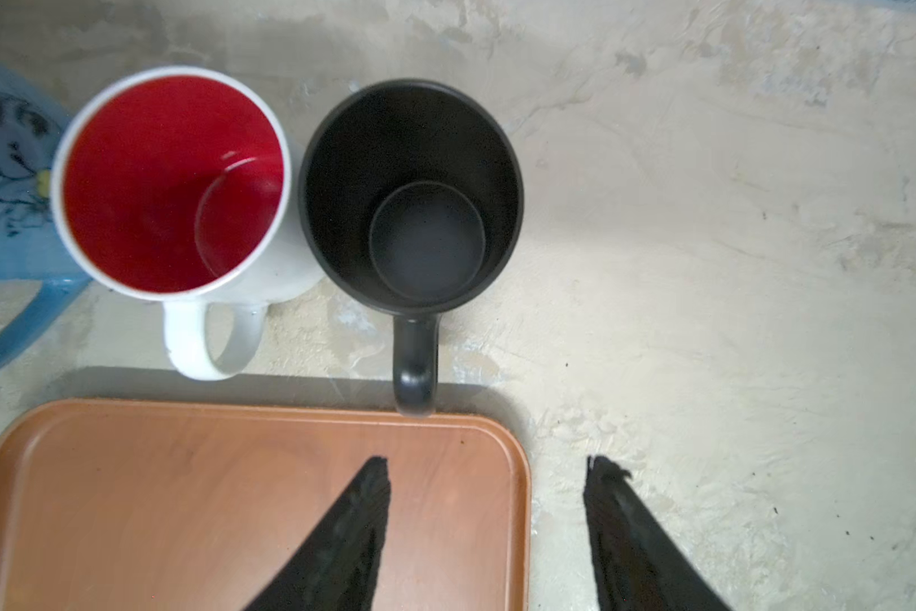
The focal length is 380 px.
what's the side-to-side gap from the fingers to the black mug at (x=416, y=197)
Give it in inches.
1.6 left
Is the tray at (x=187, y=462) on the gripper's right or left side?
left
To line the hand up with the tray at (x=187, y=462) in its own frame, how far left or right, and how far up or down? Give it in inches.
6.2 left, then 3.5 down
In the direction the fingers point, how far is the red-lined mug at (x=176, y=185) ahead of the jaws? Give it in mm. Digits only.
122
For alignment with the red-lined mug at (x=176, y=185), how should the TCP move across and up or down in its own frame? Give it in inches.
5.9 left, then 1.5 up
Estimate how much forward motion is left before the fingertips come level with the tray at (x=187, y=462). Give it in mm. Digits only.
77
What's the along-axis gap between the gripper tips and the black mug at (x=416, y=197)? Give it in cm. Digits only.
16.2
